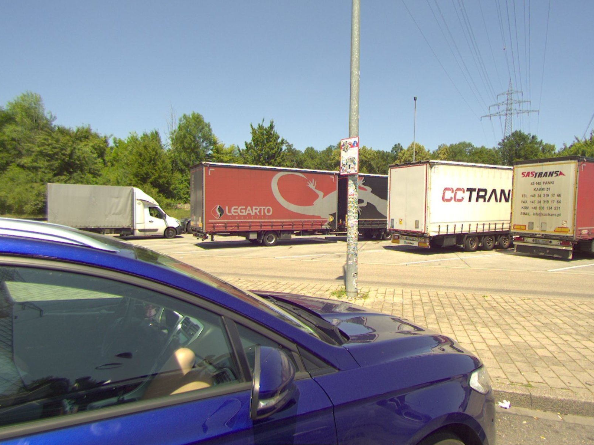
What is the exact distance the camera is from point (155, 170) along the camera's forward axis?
122 ft

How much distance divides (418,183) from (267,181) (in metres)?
7.46

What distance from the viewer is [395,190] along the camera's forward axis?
17309 millimetres

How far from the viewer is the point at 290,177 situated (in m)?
19.6

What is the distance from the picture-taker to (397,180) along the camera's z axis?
17.2 m

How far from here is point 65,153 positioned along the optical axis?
36699 millimetres

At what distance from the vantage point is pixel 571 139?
124 ft

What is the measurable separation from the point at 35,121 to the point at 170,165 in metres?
17.5

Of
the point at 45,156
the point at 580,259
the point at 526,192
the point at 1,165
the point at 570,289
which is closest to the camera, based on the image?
the point at 570,289

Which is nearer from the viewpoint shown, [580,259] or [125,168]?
[580,259]

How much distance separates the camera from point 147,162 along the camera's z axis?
3716cm

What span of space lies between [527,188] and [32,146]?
138 feet

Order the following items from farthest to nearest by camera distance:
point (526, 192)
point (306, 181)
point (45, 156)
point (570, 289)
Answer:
1. point (45, 156)
2. point (306, 181)
3. point (526, 192)
4. point (570, 289)

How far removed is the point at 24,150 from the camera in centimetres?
4319

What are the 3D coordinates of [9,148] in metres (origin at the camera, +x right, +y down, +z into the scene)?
(-33.95, -8.38, 43.95)

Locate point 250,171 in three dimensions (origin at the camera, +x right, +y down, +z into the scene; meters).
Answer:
(-2.37, -2.48, 18.46)

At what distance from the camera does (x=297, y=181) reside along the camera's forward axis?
19799mm

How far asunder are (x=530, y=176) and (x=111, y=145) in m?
47.1

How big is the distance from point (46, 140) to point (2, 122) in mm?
13776

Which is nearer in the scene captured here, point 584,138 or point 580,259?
point 580,259

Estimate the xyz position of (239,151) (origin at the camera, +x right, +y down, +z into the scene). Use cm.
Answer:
(-721, -853, 4584)

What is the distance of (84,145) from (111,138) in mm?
5306

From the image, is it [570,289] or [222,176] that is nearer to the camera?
[570,289]
